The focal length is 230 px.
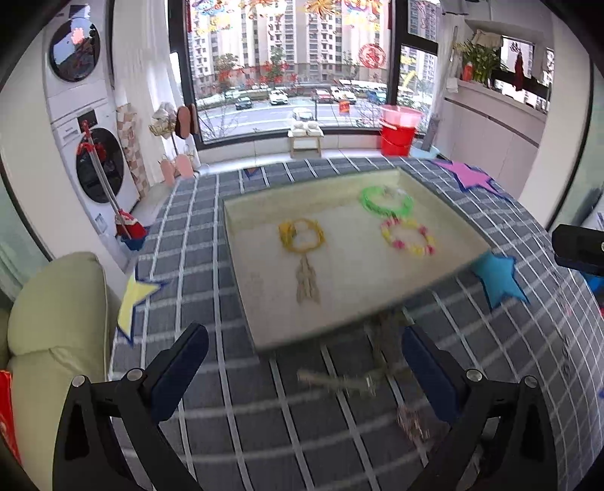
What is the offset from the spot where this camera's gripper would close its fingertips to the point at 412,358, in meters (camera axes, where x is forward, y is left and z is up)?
(-0.039, -0.049, -0.011)

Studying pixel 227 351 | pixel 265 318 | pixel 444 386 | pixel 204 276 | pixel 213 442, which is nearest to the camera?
pixel 444 386

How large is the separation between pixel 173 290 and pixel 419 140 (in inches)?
92.96

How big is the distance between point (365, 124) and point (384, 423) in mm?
2229

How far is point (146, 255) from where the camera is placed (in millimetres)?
260

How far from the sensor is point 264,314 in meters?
0.20

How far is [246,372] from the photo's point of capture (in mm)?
167

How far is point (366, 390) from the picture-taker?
155 millimetres

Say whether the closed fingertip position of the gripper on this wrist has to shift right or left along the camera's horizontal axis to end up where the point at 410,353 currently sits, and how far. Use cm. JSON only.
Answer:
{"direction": "right", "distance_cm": 4.9}

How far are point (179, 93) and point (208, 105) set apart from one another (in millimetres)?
291

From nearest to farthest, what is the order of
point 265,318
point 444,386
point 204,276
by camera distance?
point 444,386 < point 265,318 < point 204,276

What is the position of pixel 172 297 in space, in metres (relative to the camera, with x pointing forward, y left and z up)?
(0.217, 0.140, -0.042)

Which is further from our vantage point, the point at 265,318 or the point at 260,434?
the point at 265,318

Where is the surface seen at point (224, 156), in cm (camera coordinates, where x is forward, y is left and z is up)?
(179.6, 69.2, 87.5)

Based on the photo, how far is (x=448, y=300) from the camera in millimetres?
207

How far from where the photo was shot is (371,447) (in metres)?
0.12

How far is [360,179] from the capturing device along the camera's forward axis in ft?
1.09

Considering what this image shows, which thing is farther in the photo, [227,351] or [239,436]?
[227,351]

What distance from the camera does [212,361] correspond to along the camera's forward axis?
173 mm

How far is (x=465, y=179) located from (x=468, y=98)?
169.1cm

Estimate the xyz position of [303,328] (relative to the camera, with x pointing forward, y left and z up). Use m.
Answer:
(0.193, 0.001, -0.059)

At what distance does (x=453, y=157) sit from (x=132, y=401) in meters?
2.31

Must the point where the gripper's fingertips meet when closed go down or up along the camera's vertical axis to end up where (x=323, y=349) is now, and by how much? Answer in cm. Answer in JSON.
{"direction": "down", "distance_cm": 4.1}

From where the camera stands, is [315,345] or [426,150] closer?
[315,345]

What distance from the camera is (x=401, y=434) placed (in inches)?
4.96

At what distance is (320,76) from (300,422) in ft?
6.95

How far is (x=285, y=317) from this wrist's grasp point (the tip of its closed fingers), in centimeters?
7.3
